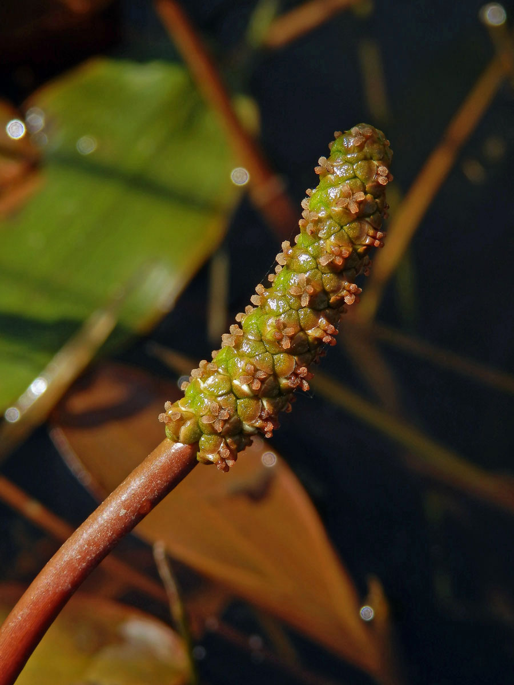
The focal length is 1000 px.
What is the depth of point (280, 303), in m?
0.089
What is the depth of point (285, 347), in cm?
8.9
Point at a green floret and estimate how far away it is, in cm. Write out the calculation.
Pixel: (290, 307)
Edges: (203, 461), (386, 140)
Apparent span = √((386 − 203)² + (461 − 140)²) = 369 px
True span ≈ 3.3 cm
Distance from the camera = focal length × true span ÷ apparent span = 1000 × 3.3 ÷ 369 = 8.9 cm
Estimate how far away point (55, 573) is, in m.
0.089
